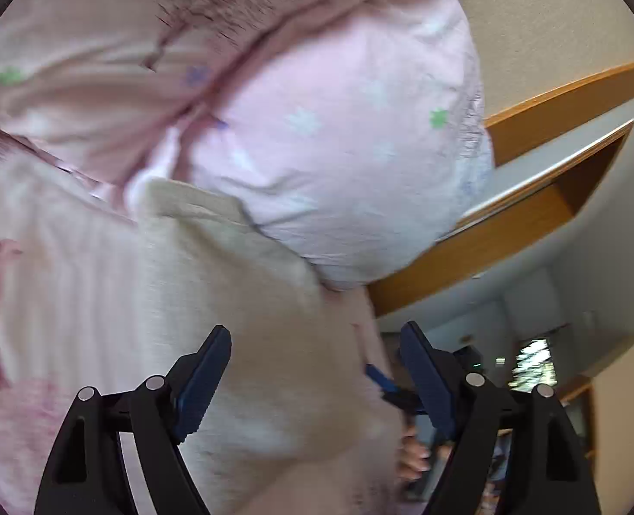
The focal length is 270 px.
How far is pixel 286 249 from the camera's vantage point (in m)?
0.306

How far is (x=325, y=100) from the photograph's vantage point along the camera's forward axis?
0.168 metres

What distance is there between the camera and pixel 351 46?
150mm

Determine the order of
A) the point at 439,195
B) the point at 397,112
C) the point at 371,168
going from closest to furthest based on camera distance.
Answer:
the point at 397,112 < the point at 371,168 < the point at 439,195

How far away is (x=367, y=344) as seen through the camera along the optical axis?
0.538 m

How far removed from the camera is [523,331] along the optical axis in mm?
3172

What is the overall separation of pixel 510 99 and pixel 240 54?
481mm

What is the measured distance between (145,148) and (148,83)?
5.8cm

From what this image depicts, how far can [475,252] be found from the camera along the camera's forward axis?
1.477 metres

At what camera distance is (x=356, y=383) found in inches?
16.38

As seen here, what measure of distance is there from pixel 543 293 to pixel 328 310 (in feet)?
14.391

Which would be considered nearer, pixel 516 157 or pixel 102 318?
pixel 102 318

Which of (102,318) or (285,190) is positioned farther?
(285,190)

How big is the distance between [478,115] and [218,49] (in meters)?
0.297

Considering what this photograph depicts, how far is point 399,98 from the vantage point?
0.181 metres

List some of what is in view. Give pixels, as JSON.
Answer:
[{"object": "blurred cream ribbed cloth", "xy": [232, 322]}]

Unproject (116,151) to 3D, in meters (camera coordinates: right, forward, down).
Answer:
(-0.154, 0.150, -0.081)

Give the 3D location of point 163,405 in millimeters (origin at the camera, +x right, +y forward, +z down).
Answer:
(-46, 61, 44)
